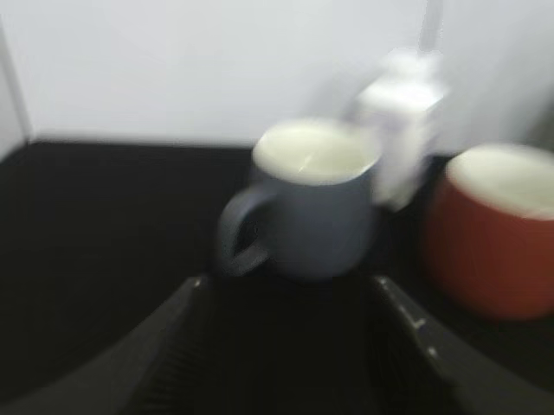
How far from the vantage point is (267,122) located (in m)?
0.460

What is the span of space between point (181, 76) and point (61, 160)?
14.0cm

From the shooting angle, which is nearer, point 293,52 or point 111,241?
point 111,241

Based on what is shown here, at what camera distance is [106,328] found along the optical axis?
0.241 m

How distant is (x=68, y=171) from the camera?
0.385 metres

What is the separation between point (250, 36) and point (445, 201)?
25.2 centimetres

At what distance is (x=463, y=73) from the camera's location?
403mm

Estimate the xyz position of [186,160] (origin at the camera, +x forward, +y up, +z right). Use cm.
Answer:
(41.3, 3.2, -8.8)

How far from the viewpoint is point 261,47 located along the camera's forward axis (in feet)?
1.361

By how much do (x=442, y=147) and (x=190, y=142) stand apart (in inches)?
10.41

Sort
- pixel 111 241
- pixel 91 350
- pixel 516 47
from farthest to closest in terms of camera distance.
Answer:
pixel 516 47 → pixel 111 241 → pixel 91 350

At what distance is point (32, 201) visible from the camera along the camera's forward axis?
34.3cm

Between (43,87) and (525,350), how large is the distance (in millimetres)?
465

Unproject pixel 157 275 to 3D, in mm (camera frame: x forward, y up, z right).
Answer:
(279, -54, -78)

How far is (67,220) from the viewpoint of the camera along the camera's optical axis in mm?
325

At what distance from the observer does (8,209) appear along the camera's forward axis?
333mm

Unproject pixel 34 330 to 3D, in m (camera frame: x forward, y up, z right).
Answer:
(0.239, -0.077, -0.135)

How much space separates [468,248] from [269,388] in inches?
5.30

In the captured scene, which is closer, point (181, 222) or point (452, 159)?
point (181, 222)

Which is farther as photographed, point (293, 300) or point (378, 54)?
point (378, 54)

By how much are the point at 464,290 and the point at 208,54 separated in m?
0.310

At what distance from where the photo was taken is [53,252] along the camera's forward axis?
11.59 inches

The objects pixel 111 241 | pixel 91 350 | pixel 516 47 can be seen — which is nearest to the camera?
pixel 91 350
